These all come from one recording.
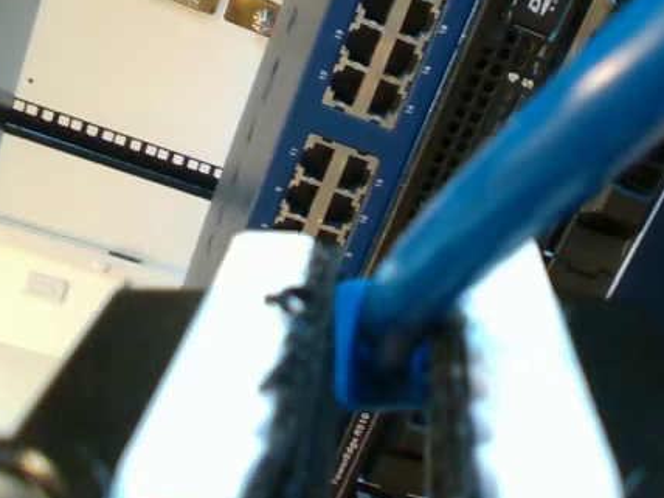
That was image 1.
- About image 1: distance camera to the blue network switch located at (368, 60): 31.9 cm
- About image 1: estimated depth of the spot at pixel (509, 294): 9.2 cm
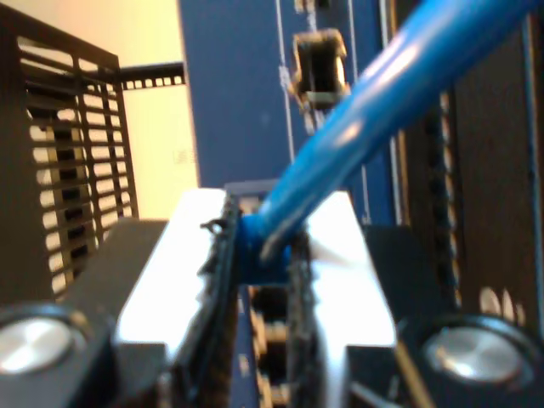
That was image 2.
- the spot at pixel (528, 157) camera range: 10.5 cm
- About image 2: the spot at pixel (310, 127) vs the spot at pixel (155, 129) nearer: the spot at pixel (310, 127)
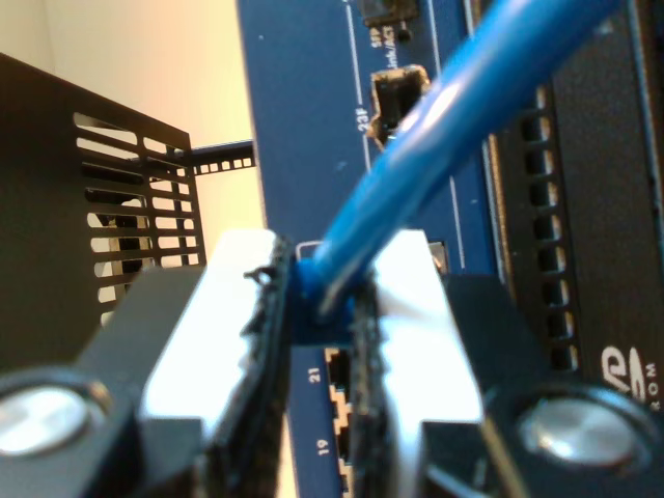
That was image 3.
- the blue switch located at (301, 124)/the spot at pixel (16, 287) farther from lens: the spot at pixel (16, 287)
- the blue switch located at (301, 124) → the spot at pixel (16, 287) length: 22.3 cm
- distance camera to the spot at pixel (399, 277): 9.1 cm
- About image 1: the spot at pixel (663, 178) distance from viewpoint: 32.0 cm
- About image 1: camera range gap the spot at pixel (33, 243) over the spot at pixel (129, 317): 330.5 cm
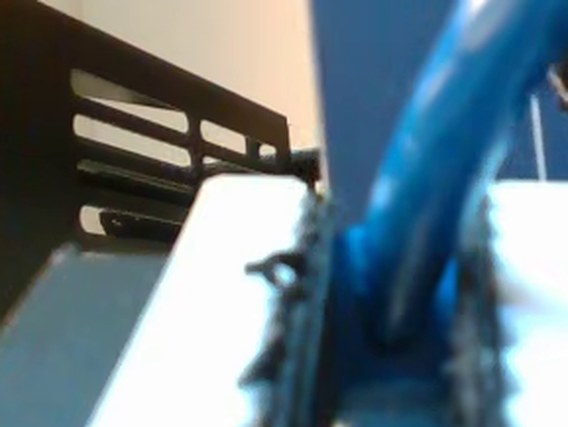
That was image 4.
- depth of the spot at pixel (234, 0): 301.2 cm
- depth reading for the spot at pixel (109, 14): 322.8 cm
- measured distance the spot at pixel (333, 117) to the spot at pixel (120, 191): 31.2 cm
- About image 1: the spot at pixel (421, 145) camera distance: 32.9 cm
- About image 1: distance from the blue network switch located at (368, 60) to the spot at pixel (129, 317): 24.4 cm
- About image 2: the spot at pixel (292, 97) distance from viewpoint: 11.8 cm
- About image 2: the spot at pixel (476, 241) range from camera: 10.7 cm
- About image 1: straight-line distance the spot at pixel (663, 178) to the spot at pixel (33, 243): 327.9 cm
